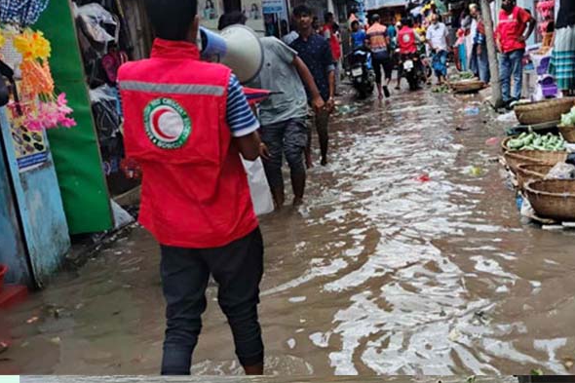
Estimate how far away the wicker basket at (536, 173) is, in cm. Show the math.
Opposite edges: (517, 181), (553, 166)
Actual size ≈ 29.0 cm
Apparent size = √((553 − 517)² + (181 − 166)²) = 39 px
Focal length ≈ 650 px
Distance = focal length × actual size ÷ apparent size = 650 × 29.0 ÷ 39 = 483.3 cm
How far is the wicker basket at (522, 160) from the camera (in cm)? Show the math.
Opposite edges: (502, 155), (546, 164)
Actual size ≈ 36.7 cm
Apparent size = √((546 − 502)² + (164 − 155)²) = 45 px
Distance = focal length × actual size ÷ apparent size = 650 × 36.7 ÷ 45 = 530.1 cm
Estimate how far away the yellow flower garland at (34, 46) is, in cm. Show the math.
Opposite edges: (13, 44), (50, 44)
Actual size ≈ 19.9 cm
Apparent size = 50 − 13 = 37 px
Distance = focal length × actual size ÷ apparent size = 650 × 19.9 ÷ 37 = 349.6 cm
